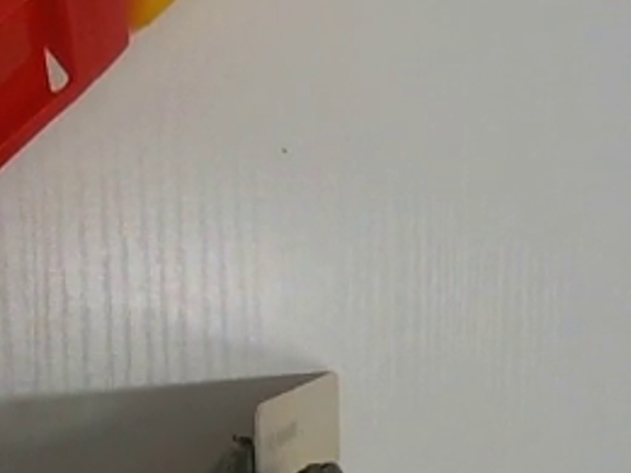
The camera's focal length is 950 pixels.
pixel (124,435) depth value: 18.4 centimetres
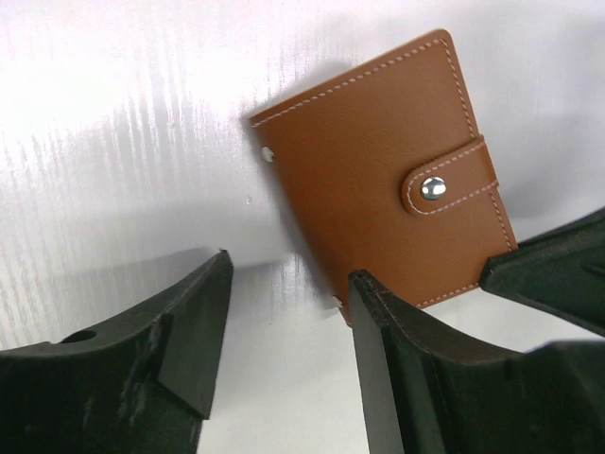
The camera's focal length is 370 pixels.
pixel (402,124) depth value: 13.3 centimetres
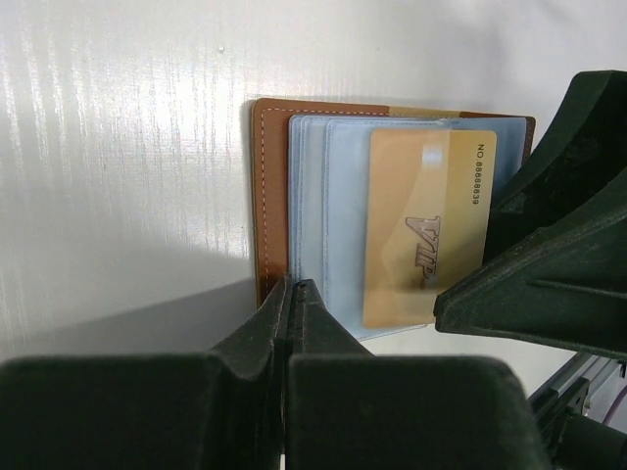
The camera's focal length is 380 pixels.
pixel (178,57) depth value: 11.4 centimetres
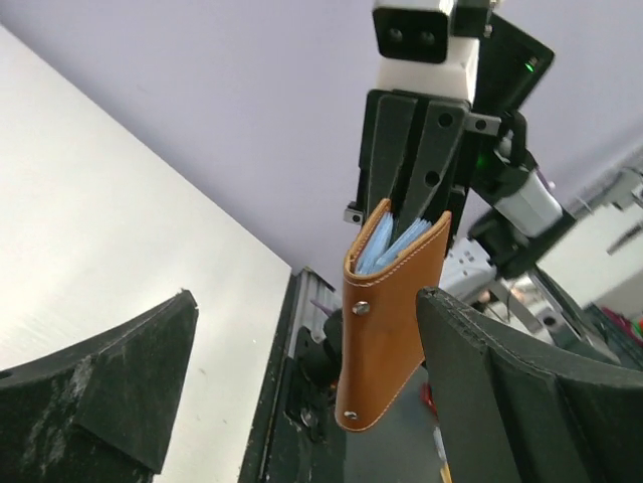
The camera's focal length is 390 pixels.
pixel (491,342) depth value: 8.9 centimetres
